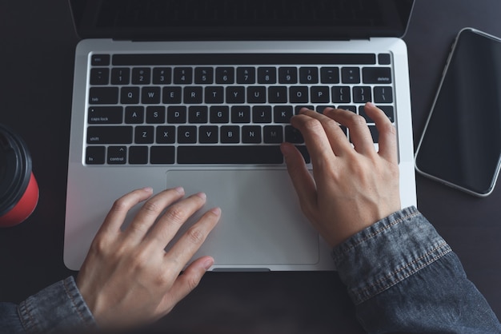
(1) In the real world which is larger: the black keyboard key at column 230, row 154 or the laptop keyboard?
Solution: The laptop keyboard.
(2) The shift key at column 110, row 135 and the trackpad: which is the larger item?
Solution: The trackpad.
